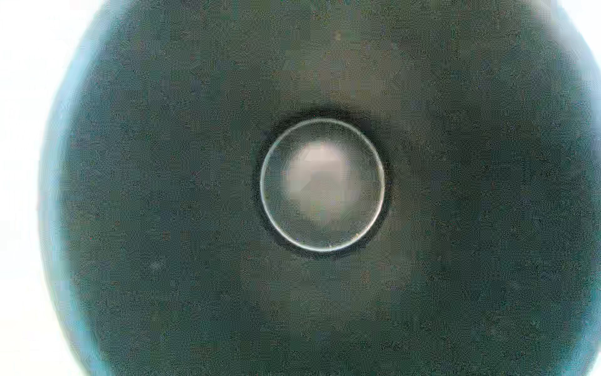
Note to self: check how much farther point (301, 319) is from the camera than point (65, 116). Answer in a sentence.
Depth difference is 0.038 m.
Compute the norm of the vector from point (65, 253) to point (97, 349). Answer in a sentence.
My estimate is 0.016 m.
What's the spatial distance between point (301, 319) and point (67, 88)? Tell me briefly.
Close to 0.082 m.
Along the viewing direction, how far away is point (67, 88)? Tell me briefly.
Estimated at 0.037 m.
